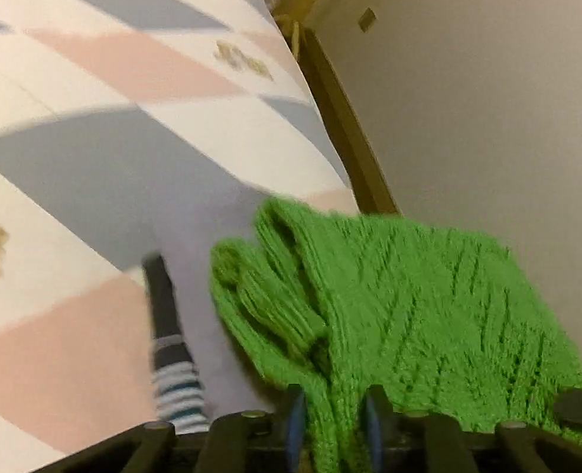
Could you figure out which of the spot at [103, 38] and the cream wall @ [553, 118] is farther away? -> Looks like the cream wall @ [553, 118].
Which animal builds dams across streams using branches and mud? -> The beaver
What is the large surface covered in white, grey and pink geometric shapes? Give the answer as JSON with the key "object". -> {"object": "patterned fabric, probably a bedspread"}
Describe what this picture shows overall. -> A bright green, ribbed knitted item lies bunched up on fabric with a geometric pattern of white, grey and pink shapes. Beside it is a narrow dark item with pale stripes, and a plain pale surface, probably a wall, fills the upper right. Dark parts, probably of the gripper, show along the bottom edge.
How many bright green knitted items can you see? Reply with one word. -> One
